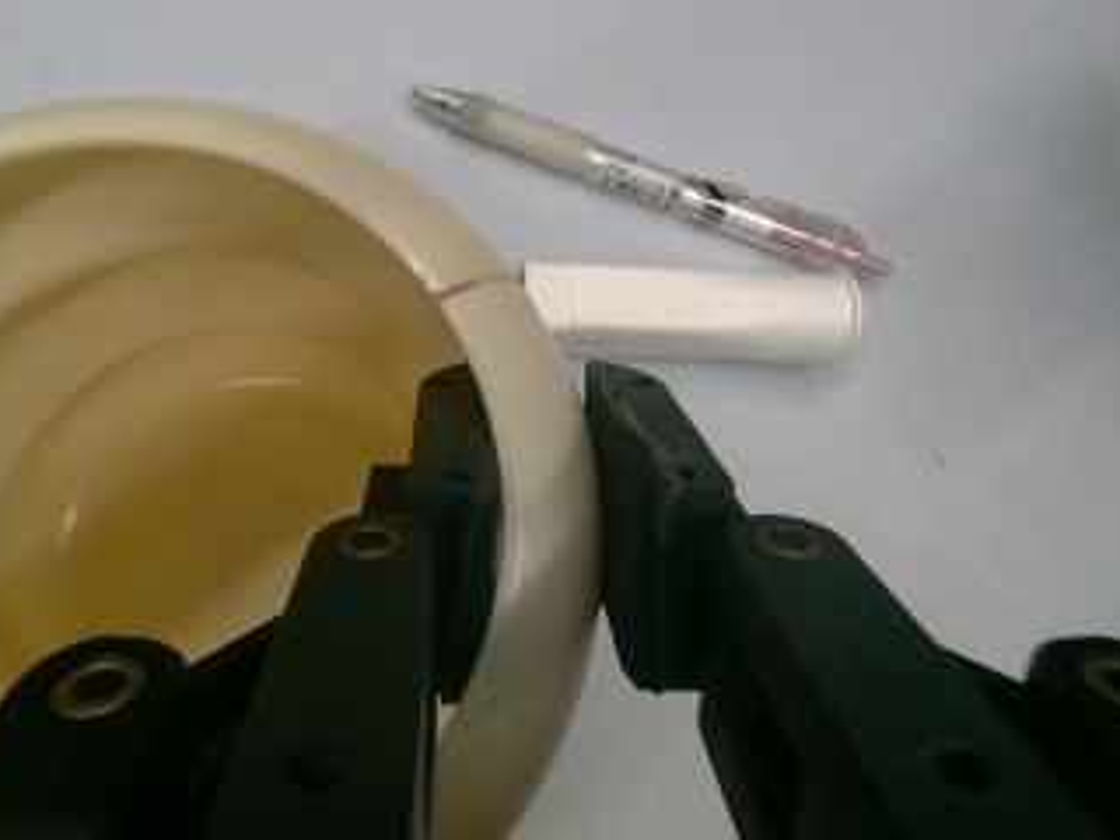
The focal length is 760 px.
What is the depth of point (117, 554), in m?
0.168
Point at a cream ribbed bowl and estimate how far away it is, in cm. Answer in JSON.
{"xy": [96, 460], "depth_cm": 16.7}
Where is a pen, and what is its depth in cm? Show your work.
Location: (652, 180)
Edge pixels: (413, 100), (889, 265)
Apparent size = sqrt((889 - 413)**2 + (265 - 100)**2) = 504 px
Real size ~ 14.9 cm
Distance = focal length * real size / apparent size = 760 * 14.9 / 504 = 22.5 cm
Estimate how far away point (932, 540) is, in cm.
21.3
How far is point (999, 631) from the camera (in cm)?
20.9
